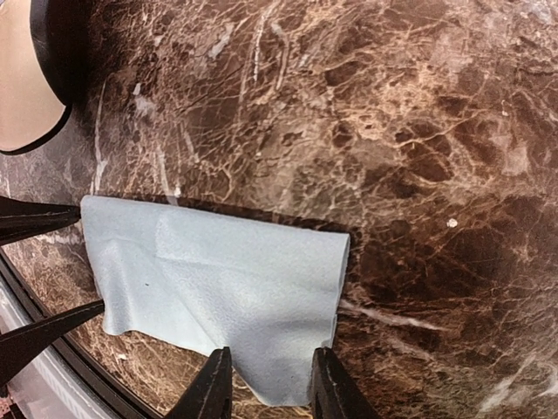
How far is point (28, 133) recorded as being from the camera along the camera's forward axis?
0.421ft

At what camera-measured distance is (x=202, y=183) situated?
11.0cm

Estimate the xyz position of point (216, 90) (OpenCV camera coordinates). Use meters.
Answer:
(-0.020, -0.044, 0.104)

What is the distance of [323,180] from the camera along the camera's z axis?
0.090 m

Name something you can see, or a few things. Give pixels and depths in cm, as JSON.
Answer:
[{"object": "brown marble desk", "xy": [392, 131], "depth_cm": 8.0}]

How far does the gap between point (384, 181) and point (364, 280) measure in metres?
0.031

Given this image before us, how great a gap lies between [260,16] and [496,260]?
0.112m

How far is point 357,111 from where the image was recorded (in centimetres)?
8.3

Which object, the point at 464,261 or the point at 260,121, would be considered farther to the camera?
the point at 260,121

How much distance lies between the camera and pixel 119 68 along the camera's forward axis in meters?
0.127

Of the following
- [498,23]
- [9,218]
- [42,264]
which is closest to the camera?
[498,23]

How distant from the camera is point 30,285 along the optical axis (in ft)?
0.701

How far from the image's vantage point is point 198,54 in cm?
10.6

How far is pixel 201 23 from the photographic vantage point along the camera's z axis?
0.104 meters

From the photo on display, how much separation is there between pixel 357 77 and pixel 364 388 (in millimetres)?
104

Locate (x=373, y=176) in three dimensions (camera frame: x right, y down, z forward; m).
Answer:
(0.030, -0.010, 0.084)

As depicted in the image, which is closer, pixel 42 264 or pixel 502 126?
pixel 502 126

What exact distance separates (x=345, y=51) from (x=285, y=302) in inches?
3.24
